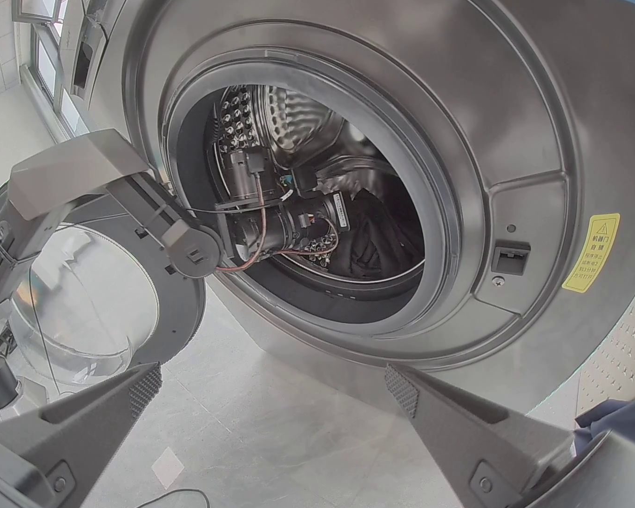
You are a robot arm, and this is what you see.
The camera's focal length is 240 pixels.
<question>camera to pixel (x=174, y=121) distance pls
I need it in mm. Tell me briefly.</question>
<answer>About 180 mm.</answer>
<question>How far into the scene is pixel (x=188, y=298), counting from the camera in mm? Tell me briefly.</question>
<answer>Roughly 368 mm.</answer>
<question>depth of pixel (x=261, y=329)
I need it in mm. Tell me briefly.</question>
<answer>500 mm or so.</answer>
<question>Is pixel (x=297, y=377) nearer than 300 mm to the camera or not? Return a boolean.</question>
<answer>False</answer>
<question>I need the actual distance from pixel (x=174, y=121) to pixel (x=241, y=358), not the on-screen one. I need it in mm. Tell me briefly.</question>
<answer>About 658 mm.</answer>
